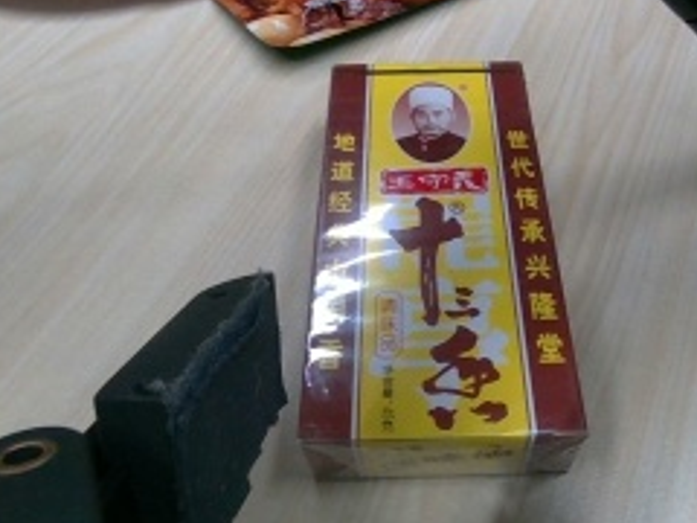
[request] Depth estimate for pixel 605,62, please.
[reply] ~22cm
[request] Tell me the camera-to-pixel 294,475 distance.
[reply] ~15cm
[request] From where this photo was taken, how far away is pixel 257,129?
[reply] ~22cm
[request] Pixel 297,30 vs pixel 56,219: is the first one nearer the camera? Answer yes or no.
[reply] no
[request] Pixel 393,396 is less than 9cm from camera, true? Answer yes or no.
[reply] no
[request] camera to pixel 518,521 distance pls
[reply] ~13cm
